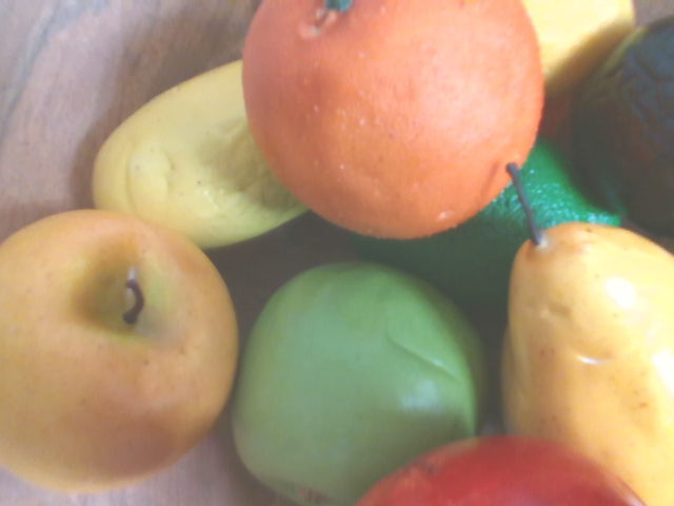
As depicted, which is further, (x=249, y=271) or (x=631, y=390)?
(x=249, y=271)

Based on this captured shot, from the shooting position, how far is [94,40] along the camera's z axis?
0.768 feet

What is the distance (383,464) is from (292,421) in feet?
0.093

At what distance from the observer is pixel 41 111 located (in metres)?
0.232

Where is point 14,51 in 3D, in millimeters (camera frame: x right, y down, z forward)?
(-117, -71, 233)

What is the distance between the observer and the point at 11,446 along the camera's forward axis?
0.174 metres

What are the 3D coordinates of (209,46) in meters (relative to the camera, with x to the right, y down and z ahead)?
(-0.047, -0.073, 0.234)

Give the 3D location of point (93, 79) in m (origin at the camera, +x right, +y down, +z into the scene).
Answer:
(-0.089, -0.061, 0.233)

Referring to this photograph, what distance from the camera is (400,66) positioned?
0.135m

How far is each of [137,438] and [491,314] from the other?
11.2cm

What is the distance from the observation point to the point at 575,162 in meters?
0.200

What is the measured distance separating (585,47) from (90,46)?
16.9 cm

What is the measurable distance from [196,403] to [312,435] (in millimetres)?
35

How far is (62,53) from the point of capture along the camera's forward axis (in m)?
0.233

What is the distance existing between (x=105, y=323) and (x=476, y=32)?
0.403 feet

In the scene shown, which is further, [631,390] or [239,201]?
[239,201]

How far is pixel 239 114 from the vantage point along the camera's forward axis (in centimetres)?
19.9

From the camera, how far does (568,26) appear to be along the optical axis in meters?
0.190

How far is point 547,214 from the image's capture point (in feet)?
0.601

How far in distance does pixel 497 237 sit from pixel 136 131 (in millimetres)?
117
